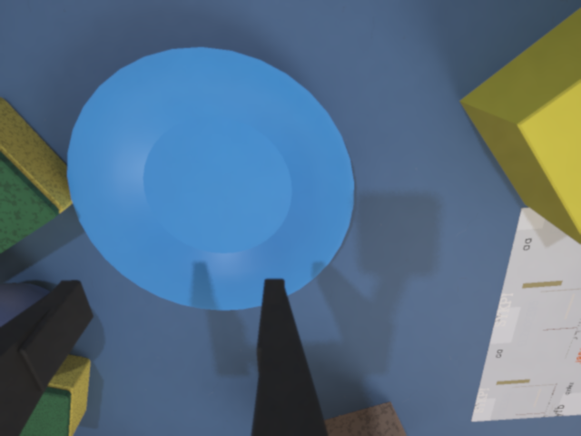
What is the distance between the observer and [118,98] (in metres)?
0.174

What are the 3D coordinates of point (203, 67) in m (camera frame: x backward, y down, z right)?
(-0.168, -0.070, -0.040)

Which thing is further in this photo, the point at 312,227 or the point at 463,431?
the point at 463,431

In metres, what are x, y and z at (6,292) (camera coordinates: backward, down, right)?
(-0.210, 0.043, -0.165)

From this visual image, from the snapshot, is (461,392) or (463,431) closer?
(461,392)

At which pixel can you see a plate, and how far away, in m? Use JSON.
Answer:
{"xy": [210, 177], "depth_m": 0.207}

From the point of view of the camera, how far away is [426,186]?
215 millimetres

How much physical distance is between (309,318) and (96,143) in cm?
17.6

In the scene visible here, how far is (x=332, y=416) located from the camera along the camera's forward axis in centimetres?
31.4

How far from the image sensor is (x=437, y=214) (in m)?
0.224

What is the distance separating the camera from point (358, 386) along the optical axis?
0.296m

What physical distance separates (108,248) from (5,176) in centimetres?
6.2

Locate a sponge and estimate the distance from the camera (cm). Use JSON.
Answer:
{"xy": [62, 401], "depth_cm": 24.7}

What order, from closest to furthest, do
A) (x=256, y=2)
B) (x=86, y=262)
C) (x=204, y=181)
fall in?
(x=256, y=2) < (x=204, y=181) < (x=86, y=262)

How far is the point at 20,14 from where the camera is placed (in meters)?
0.172

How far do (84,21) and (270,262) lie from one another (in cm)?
15.9

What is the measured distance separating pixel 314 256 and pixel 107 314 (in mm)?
157

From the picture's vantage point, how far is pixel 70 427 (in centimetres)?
27.2

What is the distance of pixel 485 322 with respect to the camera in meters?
0.266
